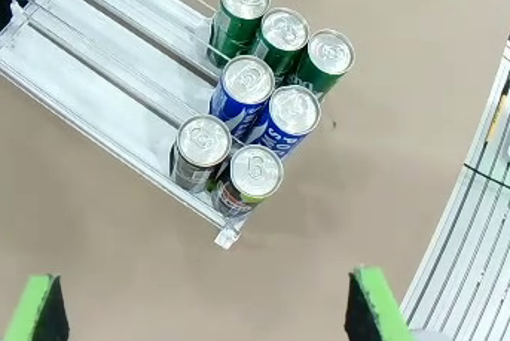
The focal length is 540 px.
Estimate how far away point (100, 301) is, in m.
0.551
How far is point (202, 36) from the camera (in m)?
0.674
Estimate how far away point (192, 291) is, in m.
0.571
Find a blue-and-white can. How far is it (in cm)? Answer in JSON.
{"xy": [246, 84], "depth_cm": 50.9}
